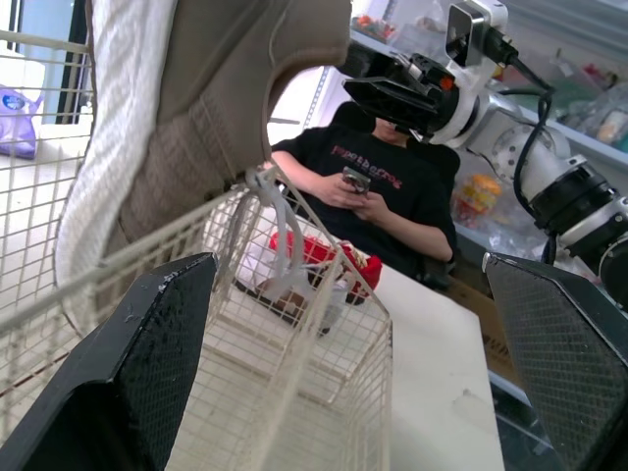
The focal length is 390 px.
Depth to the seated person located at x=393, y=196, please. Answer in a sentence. The distance from the camera to the seated person located at x=393, y=196 comes out to 1109 mm.
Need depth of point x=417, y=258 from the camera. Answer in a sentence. Seen from the camera, point x=417, y=258 lies at a depth of 1078 mm.
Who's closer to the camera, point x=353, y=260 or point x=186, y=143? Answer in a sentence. Comparing how far point x=353, y=260 and point x=186, y=143 are from the camera, the nearer is point x=186, y=143.
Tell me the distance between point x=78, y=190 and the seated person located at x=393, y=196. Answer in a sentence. Going straight from point x=78, y=190 to the seated person located at x=393, y=196 covers 982 mm.
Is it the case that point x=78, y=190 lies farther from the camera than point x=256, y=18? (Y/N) Y
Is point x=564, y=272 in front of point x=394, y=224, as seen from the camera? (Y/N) Y
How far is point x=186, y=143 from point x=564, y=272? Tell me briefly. Straight-line distance, point x=186, y=143 to point x=564, y=272: 151 mm.
